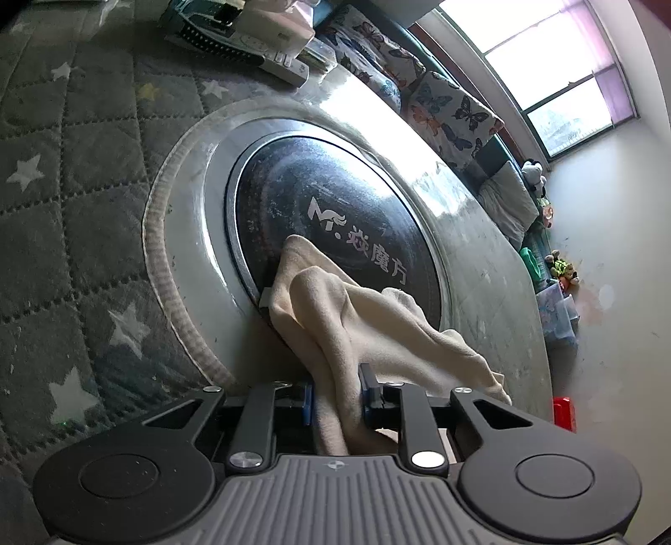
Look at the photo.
When the spot at (462, 119) and the spot at (550, 230) are compared by camera distance, the farther is the spot at (550, 230).
Measured from the camera, the farther of the spot at (377, 136) and the spot at (418, 425) is the spot at (377, 136).
Measured point to point, the spot at (564, 86) and the spot at (498, 68) are 2.4 ft apart.
As the crow flies, the spot at (550, 230) to the spot at (377, 136) is 9.2 ft.
By my estimate, the spot at (498, 68) is 6.4 ft from the camera.
The spot at (564, 86) sits 6.1 ft from the camera.
Straight-line distance, the spot at (418, 425) to the spot at (462, 119): 6.8 ft.
